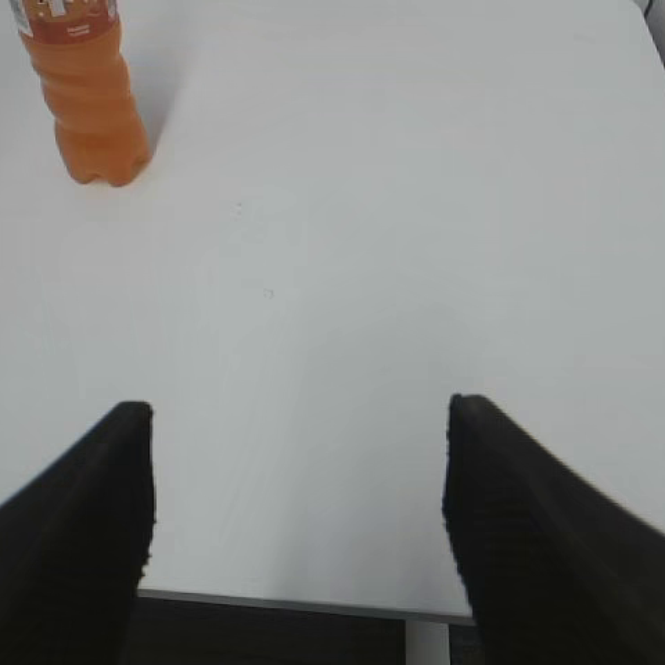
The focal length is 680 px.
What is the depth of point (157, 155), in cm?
51.8
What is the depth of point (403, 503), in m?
0.359
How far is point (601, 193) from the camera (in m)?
0.505
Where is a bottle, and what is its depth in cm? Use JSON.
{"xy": [72, 38], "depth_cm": 39.8}
